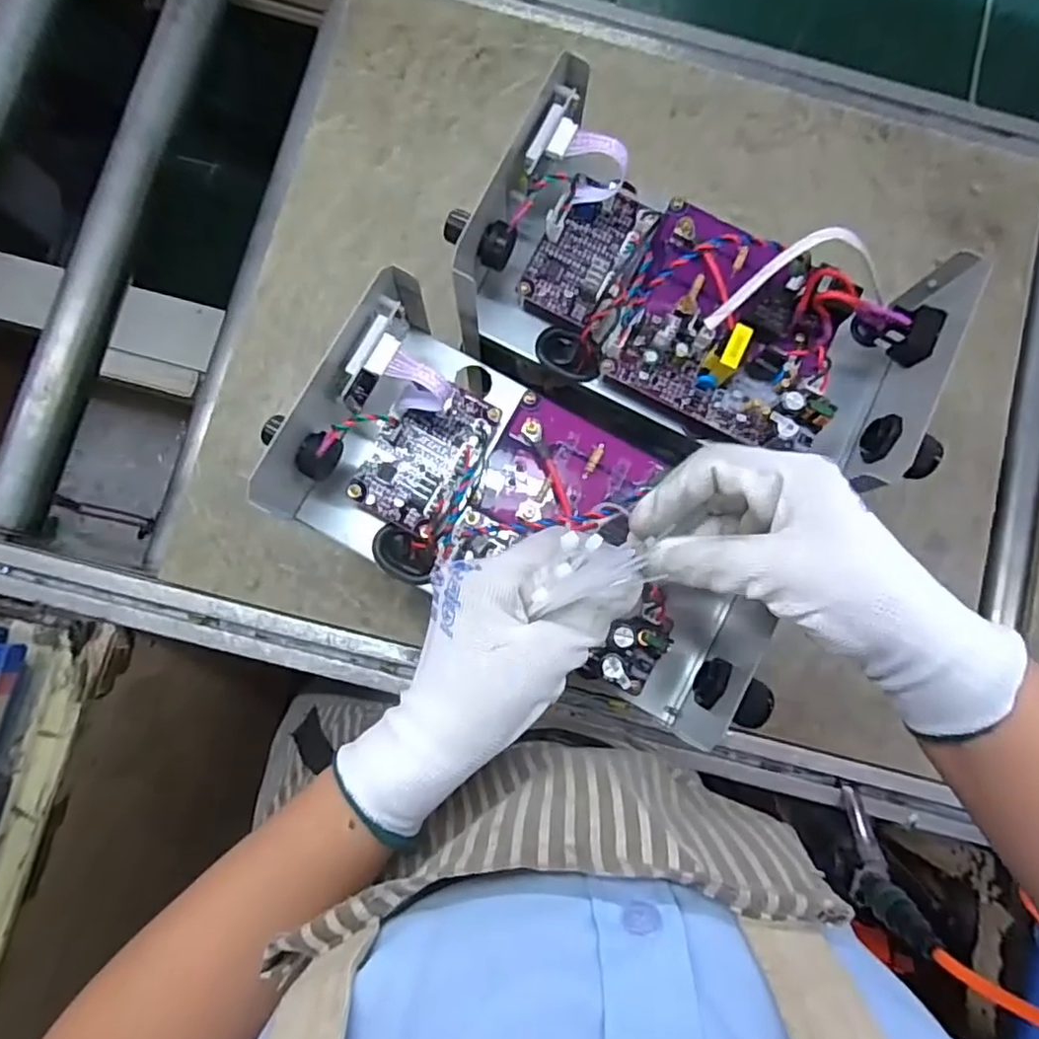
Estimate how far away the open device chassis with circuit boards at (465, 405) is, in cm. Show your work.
Endpoints: (311, 377), (772, 634)
Real size ≈ 31.8 cm
Apparent size = √((772 - 311)² + (634 - 377)²) = 528 px
Focal length ≈ 630 px
Distance from the camera = focal length · real size / apparent size = 630 · 31.8 / 528 = 37.9 cm
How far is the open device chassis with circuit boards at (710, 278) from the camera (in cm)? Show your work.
Endpoints: (464, 219), (945, 454)
Real size ≈ 33.7 cm
Apparent size = √((945 - 464)² + (454 - 219)²) = 535 px
Distance from the camera = focal length · real size / apparent size = 630 · 33.7 / 535 = 39.7 cm
